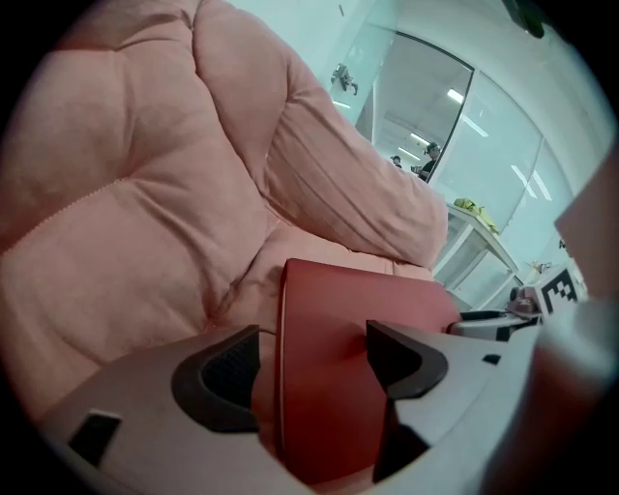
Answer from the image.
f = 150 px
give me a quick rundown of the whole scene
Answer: A gripper has its jaws around a flat red book-like object resting on a pink padded seat or cushion. Behind it there's a white table with something yellow-green on it, plus glass partitions with a person visible through the opening. Part of a black-and-white square marker shows on the right.
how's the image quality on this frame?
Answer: Brightly lit wide fisheye view with dark corners, mostly clear but blurry at the lower right.
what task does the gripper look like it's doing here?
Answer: picking up or placing a flat item
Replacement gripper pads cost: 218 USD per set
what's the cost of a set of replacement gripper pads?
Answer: 218 USD
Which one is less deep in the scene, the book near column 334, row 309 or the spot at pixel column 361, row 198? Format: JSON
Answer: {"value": "book near column 334, row 309"}
